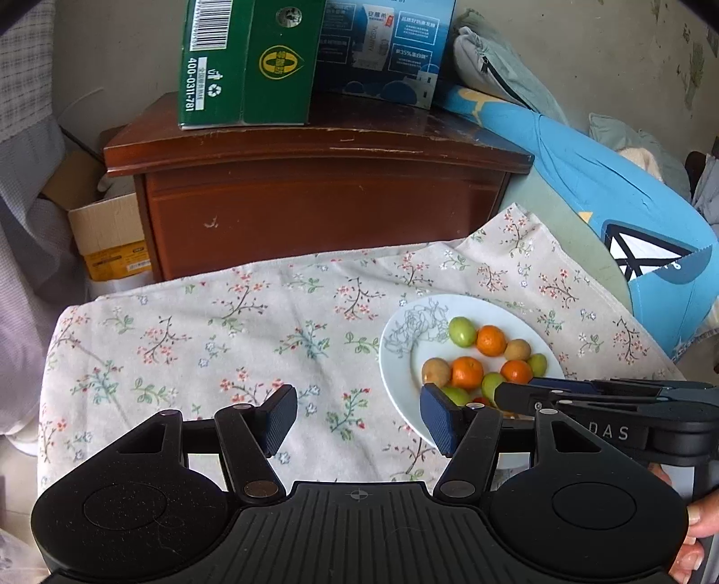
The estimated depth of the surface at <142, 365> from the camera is 0.250 m.
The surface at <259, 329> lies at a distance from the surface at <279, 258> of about 0.100 m.
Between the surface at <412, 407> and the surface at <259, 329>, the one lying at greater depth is the surface at <259, 329>.
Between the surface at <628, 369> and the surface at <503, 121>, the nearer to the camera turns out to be the surface at <628, 369>.
